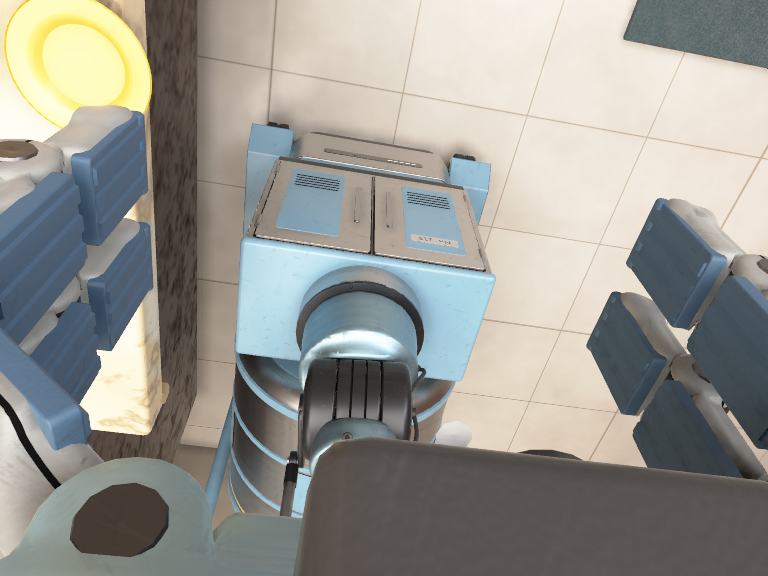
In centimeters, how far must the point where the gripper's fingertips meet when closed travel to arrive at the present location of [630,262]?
6.1

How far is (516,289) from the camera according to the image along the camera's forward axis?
65.51 inches

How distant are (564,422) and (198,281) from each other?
126.1cm

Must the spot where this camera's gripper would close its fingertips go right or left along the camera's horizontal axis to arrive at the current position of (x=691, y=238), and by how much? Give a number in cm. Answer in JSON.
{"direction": "right", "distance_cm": 6.4}

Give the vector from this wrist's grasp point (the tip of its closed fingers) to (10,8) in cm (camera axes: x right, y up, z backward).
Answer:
(-28.6, 20.1, -29.7)

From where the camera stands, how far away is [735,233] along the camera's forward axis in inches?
61.66

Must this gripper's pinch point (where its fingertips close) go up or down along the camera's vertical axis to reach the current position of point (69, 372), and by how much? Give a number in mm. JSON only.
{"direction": "down", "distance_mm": 28}

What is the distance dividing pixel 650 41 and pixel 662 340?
1.367m

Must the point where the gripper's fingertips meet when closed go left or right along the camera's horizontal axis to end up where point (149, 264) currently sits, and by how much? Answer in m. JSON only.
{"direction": "left", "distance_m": 0.062}

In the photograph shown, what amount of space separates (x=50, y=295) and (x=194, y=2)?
1.296 meters

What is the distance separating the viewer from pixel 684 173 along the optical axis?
146.9cm

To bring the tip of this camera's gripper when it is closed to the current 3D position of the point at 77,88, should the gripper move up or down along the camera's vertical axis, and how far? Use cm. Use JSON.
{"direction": "up", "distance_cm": 15.0}

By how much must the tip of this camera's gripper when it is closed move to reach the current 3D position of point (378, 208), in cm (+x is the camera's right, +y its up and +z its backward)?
(-1.2, 13.0, -89.9)

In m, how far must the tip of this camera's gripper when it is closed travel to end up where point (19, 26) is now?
0.442

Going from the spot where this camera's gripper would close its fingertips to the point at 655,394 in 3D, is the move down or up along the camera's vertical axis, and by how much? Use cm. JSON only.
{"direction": "down", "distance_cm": 3.6}

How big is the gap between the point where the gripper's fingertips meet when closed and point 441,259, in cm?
79.2

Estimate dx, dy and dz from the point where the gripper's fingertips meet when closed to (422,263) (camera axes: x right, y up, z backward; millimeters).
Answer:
(57, 27, -765)

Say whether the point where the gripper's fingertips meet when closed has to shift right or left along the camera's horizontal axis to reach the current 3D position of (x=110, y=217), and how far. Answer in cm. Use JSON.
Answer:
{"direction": "left", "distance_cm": 5.8}

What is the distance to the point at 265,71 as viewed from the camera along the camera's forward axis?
1324 mm

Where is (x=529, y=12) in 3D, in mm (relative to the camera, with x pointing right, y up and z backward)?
(312, 590, -1258)
